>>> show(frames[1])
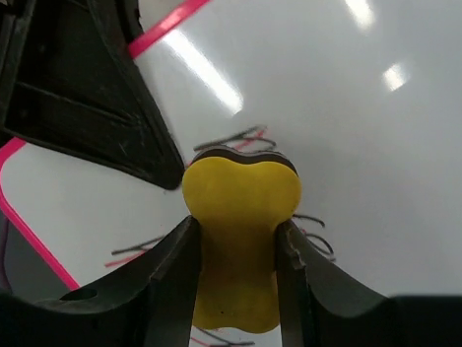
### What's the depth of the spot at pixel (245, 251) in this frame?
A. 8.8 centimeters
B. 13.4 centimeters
B

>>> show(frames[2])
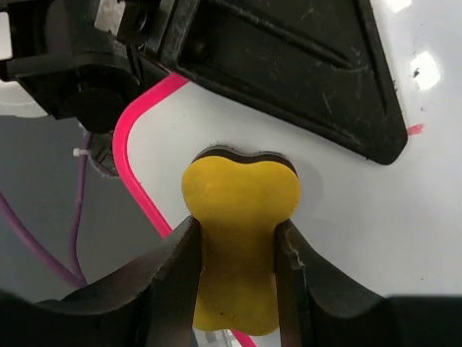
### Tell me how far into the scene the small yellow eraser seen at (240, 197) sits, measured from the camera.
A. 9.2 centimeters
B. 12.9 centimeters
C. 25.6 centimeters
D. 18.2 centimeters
B

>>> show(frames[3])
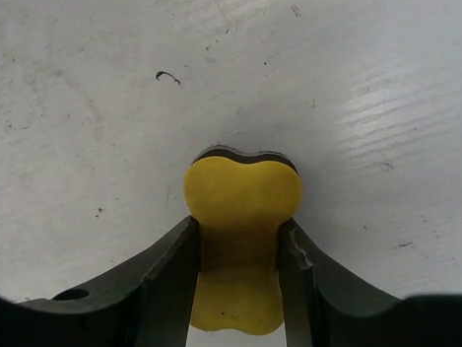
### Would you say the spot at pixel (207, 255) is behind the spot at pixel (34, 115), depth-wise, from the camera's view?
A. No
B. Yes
A

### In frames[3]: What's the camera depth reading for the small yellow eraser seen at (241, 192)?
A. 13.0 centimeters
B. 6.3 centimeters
A

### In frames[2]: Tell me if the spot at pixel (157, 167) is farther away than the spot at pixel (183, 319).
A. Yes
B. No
A

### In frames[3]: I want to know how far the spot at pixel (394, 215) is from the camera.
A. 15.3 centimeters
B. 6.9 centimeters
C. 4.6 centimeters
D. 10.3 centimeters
A

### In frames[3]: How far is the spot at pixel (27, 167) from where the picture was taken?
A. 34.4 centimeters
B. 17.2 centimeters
B

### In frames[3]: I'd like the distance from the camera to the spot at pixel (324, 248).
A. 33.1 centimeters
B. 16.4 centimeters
B

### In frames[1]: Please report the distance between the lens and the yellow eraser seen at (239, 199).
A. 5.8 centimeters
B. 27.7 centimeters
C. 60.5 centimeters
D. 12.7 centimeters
D

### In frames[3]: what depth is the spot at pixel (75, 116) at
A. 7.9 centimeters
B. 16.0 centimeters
B

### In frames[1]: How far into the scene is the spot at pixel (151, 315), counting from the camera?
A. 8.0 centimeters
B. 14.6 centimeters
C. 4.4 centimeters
A

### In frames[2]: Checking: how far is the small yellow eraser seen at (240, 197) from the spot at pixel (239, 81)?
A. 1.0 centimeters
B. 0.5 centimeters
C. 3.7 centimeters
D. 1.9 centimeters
C

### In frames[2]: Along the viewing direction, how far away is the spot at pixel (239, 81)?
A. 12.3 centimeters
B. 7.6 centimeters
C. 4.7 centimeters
A

